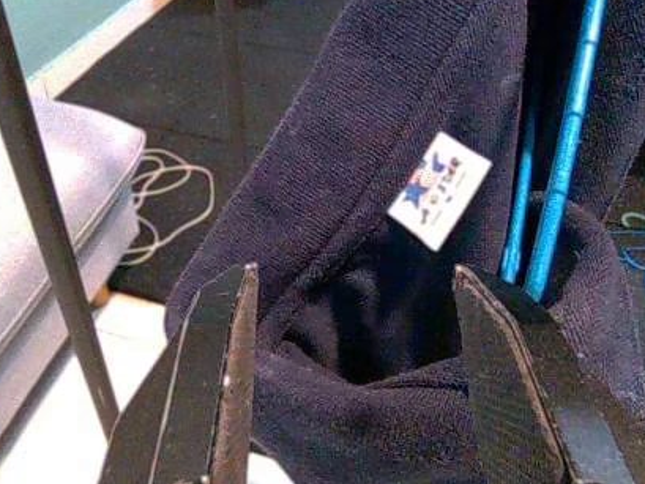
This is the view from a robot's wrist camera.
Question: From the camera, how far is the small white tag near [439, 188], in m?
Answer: I'd say 0.143 m.

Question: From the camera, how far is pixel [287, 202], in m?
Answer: 0.140 m.

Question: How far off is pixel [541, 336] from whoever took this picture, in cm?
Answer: I'd estimate 8.7 cm.

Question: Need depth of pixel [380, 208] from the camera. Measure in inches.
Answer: It's about 5.5 in away.

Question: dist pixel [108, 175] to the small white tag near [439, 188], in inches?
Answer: Approximately 30.5 in.

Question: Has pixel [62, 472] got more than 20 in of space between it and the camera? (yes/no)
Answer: yes

